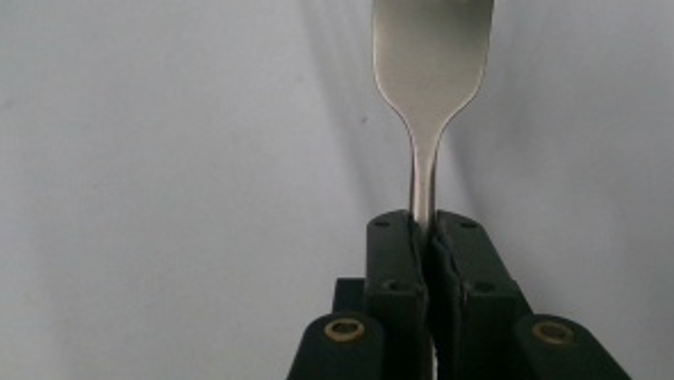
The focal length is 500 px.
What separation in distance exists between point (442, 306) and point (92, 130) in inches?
4.59

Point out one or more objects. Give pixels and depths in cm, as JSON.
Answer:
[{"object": "fork", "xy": [433, 44], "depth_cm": 8.2}]

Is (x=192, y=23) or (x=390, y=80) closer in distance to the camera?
(x=390, y=80)

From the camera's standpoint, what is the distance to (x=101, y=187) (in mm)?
145

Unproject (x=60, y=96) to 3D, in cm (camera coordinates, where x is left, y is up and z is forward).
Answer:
(8.0, 2.7, 15.1)

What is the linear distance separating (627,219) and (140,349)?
0.135 m

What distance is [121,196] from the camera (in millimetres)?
144

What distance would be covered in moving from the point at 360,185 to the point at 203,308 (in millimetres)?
54

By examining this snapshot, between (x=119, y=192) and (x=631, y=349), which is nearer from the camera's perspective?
(x=631, y=349)

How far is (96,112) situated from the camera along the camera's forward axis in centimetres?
14.8

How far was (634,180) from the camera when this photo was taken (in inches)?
4.92

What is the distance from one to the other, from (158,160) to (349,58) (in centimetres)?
6.1

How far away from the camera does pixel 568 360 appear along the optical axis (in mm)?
59

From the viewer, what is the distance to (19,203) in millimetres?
148

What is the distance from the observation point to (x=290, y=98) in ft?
0.463

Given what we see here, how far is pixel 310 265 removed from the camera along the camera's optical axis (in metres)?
0.134

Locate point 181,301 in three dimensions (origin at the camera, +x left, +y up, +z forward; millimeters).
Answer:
(42, -31, 137)

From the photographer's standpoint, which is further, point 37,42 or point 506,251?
point 37,42
